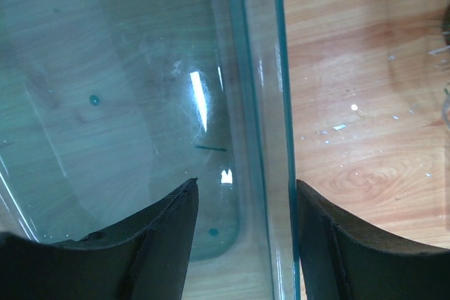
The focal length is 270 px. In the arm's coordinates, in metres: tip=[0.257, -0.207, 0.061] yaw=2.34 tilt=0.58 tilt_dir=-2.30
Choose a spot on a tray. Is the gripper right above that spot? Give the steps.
Tray: pixel (255, 94)
Where the gripper would land: (248, 154)
Offset right in the picture ≈ 0.004 m
Offset up in the picture ≈ 0.043 m
Picture right, in the arm's axes = (cos(yaw), sin(yaw)) = (cos(2.34), sin(2.34)) = (-0.696, 0.718)
Picture up, in the arm's axes = (-sin(yaw), cos(yaw)) = (-0.718, -0.696)
Move = offset right × picture right + offset up × picture up = 0.004 × (-0.696, 0.718) + 0.043 × (-0.718, -0.696) = (-0.034, -0.027) m
New position = tip + move = (0.257, -0.207) + (-0.034, -0.027) = (0.223, -0.234) m
Length of the move = √((-0.034)² + (-0.027)²) = 0.043 m
Lined up (within 0.02 m)? 0.043 ≥ 0.02, so no
